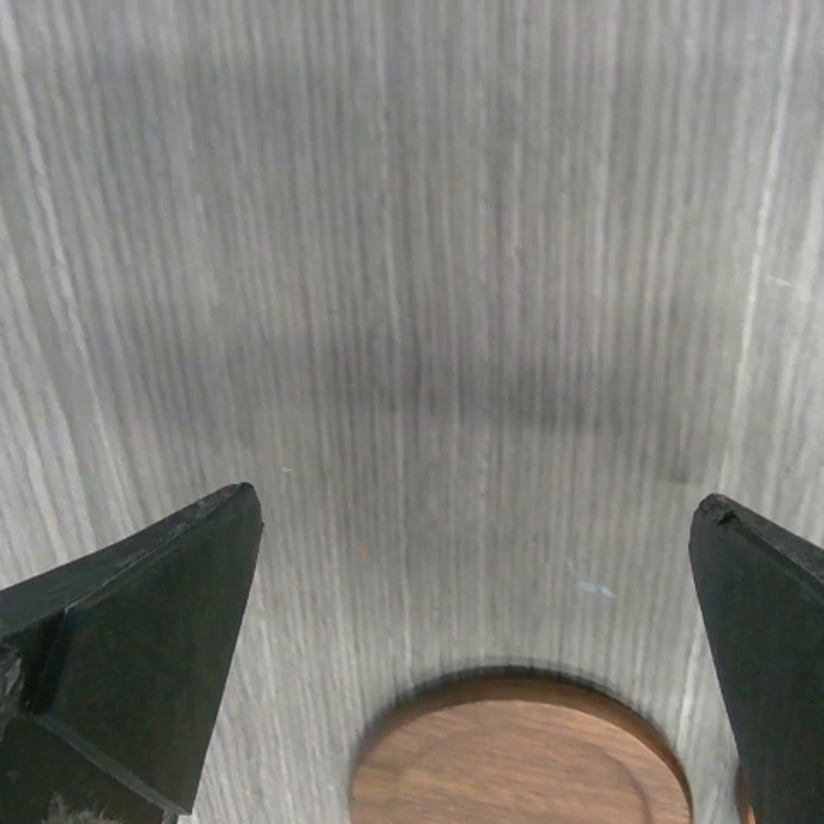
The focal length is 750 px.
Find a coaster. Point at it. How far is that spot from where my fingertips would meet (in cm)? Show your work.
Where the fingertips would meet: at (470, 511), depth ≈ 14.9 cm
Coaster: at (507, 751), depth ≈ 18.4 cm
Ahead = object depth − fingertip depth = 18.4 − 14.9 = 3.5 cm
Right of the fingertips ≈ 0.8 cm
Down from the fingertips ≈ 6.4 cm
Total distance = √(ahead² + right² + down²) = √(3.5² + 0.8² + 6.4²) = 7.3 cm
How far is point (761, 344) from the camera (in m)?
0.145
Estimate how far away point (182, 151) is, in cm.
13.8
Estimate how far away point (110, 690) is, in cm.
9.2
